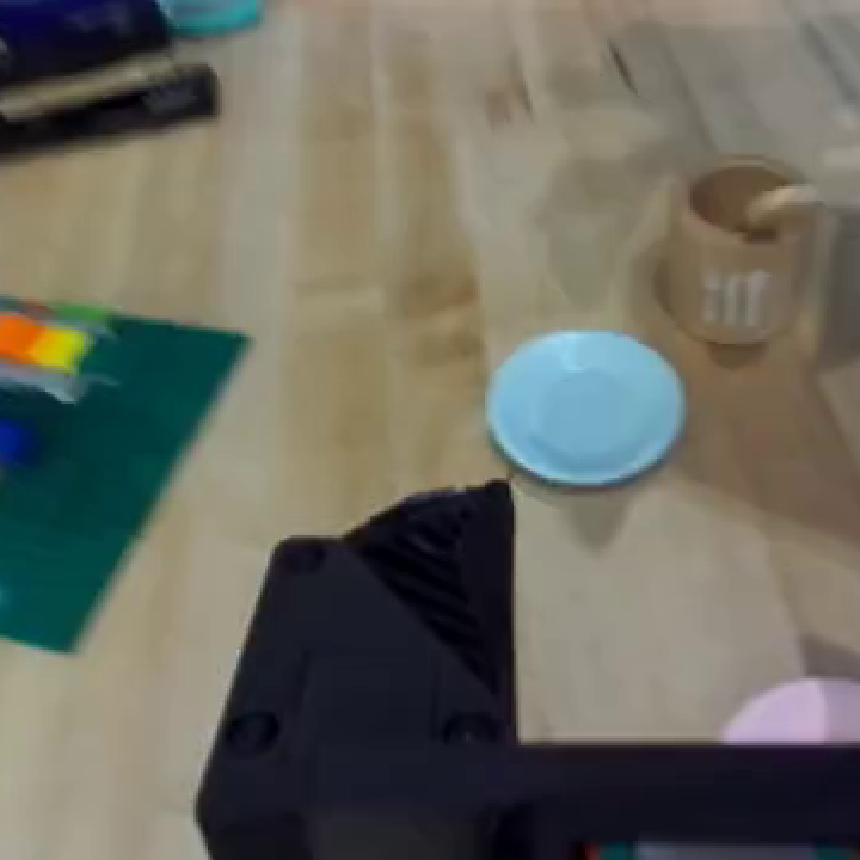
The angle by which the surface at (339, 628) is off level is 24 deg.
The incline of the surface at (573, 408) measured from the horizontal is 2 deg.
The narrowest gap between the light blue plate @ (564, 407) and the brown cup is 20 millimeters.
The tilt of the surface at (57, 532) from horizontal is 2 deg.
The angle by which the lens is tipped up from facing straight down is 39 deg.
